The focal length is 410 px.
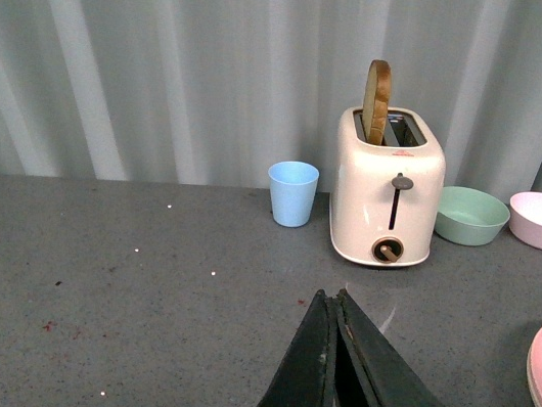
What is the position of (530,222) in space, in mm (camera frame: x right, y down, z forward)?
(385, 28, 585)

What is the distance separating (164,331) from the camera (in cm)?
45.0

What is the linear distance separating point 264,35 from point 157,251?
35.4 cm

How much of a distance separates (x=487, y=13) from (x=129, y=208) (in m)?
0.62

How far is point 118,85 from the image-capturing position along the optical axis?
0.70m

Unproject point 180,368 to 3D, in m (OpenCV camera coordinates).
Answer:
(-0.091, 0.166, 0.408)

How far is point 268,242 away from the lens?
60.2cm

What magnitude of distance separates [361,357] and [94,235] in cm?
61.2

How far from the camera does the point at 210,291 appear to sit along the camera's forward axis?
0.51 meters

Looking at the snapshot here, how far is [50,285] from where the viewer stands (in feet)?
1.70

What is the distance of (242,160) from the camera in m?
0.76

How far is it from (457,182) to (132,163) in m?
0.59

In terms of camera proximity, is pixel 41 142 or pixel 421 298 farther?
pixel 41 142

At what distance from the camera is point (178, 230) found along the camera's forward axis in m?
0.63

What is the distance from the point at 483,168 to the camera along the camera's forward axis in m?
0.71

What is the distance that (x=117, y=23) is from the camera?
0.66 m

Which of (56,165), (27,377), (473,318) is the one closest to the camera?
(27,377)

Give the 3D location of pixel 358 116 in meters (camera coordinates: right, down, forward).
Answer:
(0.135, -0.135, 0.631)

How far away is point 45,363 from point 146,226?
0.26 m

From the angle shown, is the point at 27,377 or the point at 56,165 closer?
the point at 27,377

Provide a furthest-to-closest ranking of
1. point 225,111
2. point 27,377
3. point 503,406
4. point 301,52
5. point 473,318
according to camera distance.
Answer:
point 225,111 > point 301,52 > point 473,318 > point 27,377 > point 503,406

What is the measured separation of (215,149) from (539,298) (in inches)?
21.77
